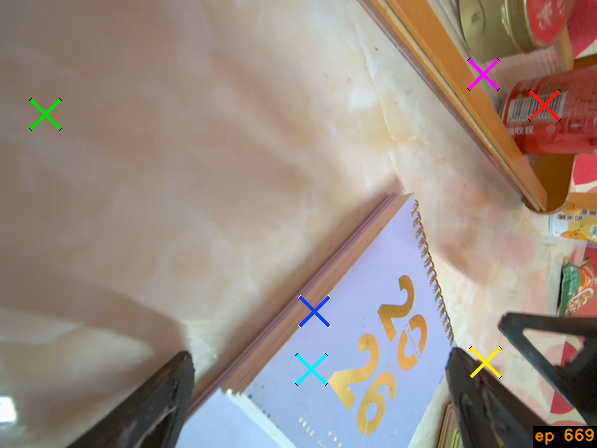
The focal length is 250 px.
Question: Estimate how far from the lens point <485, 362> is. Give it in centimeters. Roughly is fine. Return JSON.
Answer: {"estimate_cm": 29}

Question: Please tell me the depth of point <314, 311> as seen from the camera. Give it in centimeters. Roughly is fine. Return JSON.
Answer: {"estimate_cm": 12}

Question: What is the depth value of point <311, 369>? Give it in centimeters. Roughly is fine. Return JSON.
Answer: {"estimate_cm": 12}

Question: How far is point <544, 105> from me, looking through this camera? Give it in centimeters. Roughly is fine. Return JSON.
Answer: {"estimate_cm": 19}

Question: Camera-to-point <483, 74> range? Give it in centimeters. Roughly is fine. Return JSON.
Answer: {"estimate_cm": 20}

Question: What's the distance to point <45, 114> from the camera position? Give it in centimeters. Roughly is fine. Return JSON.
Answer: {"estimate_cm": 8}

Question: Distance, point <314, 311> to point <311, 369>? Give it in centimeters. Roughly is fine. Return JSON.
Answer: {"estimate_cm": 3}

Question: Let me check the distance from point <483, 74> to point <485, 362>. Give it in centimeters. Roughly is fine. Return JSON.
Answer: {"estimate_cm": 30}

